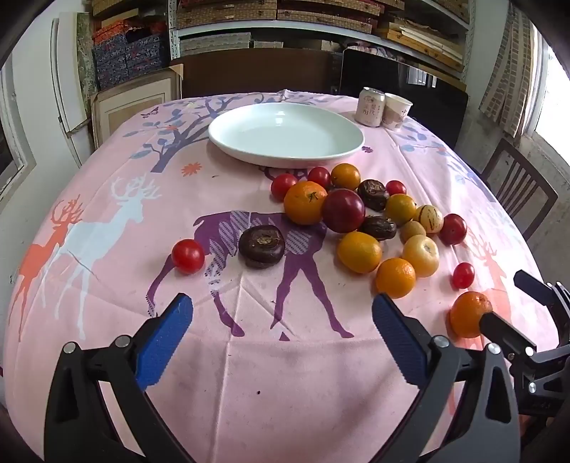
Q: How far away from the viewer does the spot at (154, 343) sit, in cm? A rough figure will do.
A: The camera is separated from the spot at (154, 343) by 7cm.
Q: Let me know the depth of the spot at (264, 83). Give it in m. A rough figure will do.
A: Relative to the camera, the spot at (264, 83) sits at a depth of 0.97m.
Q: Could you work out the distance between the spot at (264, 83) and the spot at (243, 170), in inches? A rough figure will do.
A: Between the spot at (264, 83) and the spot at (243, 170), the distance is 39in.
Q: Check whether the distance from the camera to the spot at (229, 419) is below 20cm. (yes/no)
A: yes
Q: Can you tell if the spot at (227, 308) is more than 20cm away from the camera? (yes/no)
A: no
